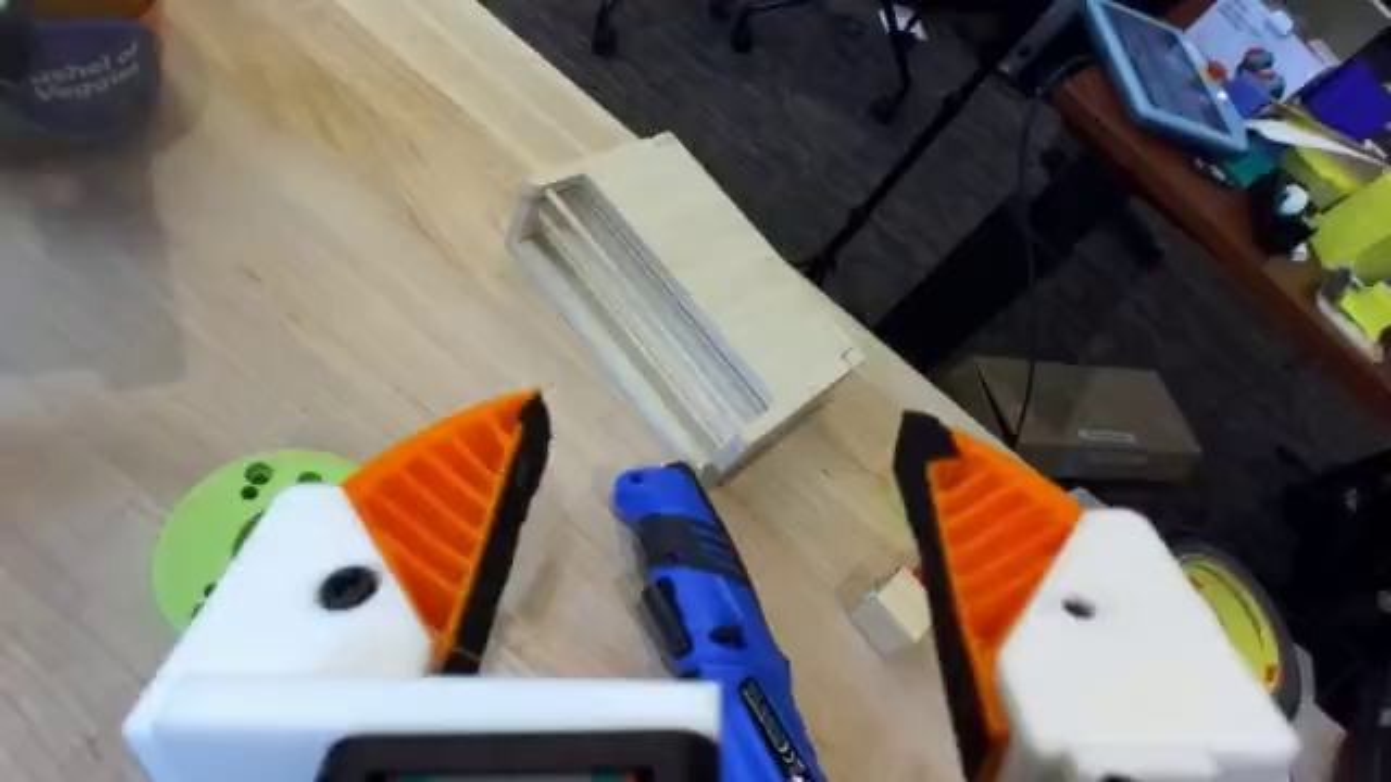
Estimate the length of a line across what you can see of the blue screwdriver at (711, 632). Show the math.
Physical span: about 4.6 cm
Opposite edges: (665, 653), (760, 610)
Span in pixels = sqrt((760 - 665)^2 + (653 - 610)^2) = 104 px
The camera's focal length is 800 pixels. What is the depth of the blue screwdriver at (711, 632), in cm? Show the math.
Distance = focal length * physical span / span in pixels = 800 * 4.6 / 104 = 35.4 cm
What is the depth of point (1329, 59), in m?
1.340
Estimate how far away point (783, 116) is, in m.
2.176
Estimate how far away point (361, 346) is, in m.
0.388
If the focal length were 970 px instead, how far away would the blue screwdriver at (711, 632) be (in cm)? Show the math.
Distance = focal length * physical span / span in pixels = 970 * 4.6 / 104 = 42.9 cm
